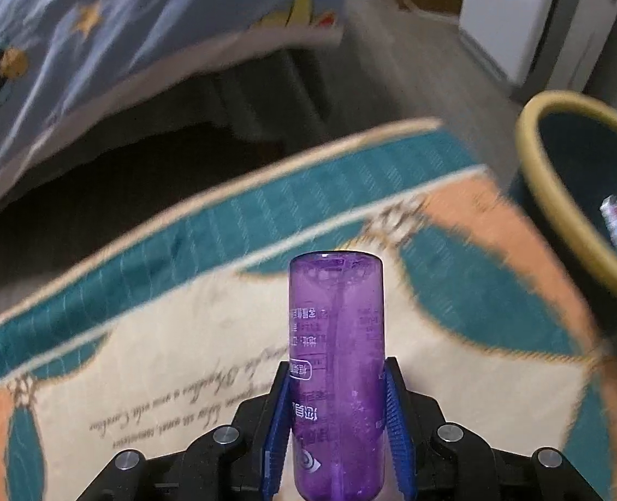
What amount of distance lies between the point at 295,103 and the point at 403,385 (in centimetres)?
41.0

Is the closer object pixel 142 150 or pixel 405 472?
pixel 405 472

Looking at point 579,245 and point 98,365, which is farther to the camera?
point 98,365

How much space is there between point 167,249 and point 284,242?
0.086m

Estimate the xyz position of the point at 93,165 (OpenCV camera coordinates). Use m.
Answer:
(-0.509, -0.212, 0.658)

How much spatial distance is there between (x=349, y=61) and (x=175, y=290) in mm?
785

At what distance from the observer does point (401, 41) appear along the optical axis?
2.758 feet

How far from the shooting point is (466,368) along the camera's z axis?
16.8 centimetres

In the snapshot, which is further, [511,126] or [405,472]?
[511,126]

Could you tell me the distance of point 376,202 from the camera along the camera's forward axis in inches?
9.03

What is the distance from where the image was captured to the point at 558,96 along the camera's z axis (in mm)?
251

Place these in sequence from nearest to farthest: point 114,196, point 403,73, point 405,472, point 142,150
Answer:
point 405,472
point 114,196
point 142,150
point 403,73

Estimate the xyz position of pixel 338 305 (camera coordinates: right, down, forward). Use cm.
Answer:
(0.9, 1.7, 10.3)

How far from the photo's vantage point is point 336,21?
26.6cm

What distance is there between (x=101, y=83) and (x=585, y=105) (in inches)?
20.94

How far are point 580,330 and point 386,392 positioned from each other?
0.546ft

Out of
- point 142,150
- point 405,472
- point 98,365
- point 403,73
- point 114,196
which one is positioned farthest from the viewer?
point 403,73

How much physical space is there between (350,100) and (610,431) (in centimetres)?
71.0

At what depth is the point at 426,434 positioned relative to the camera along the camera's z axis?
7.1cm

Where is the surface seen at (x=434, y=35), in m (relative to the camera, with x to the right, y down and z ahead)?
(0.380, -0.708, 0.869)

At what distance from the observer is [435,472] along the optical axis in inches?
2.34

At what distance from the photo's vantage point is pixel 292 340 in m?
0.106

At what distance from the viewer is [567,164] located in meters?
0.311
